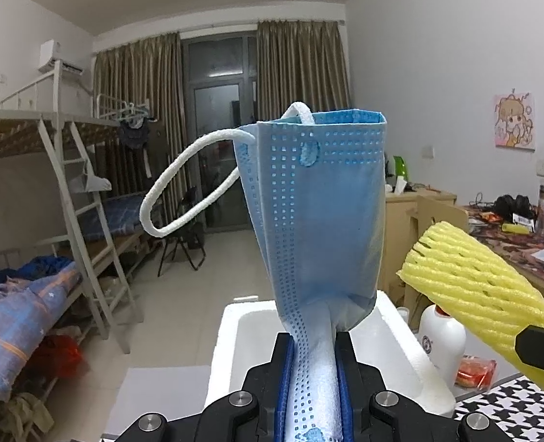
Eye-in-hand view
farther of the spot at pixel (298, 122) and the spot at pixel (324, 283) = spot at pixel (324, 283)
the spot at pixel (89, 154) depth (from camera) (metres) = 3.3
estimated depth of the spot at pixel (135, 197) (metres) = 3.3
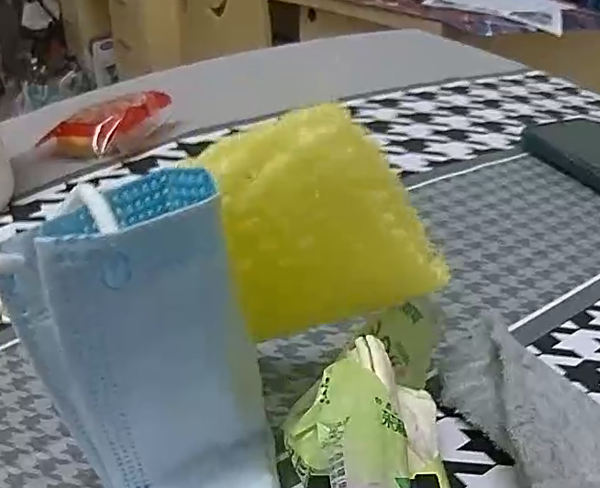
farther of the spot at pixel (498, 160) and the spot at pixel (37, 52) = spot at pixel (37, 52)
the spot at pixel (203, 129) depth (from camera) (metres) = 0.4
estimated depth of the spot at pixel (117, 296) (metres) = 0.1
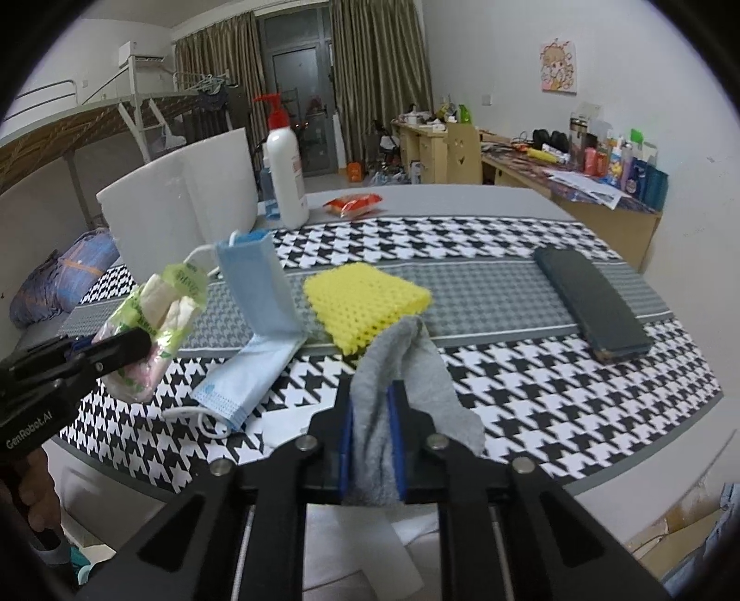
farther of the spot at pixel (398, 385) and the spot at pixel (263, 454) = spot at pixel (263, 454)
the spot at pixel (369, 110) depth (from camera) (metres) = 2.9
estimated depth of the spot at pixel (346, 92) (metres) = 2.7
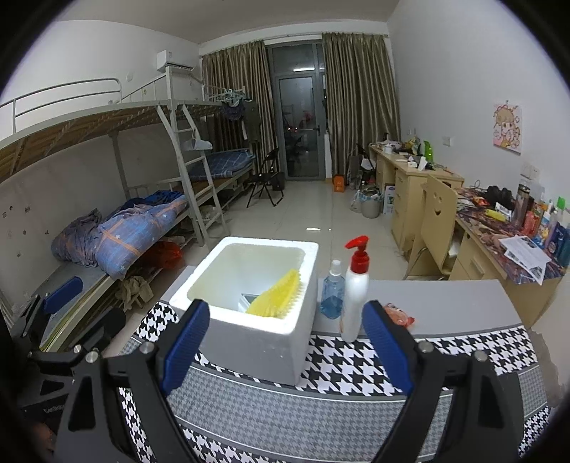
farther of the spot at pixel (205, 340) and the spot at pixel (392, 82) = spot at pixel (392, 82)
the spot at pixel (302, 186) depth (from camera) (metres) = 3.6
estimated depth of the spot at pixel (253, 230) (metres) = 2.4
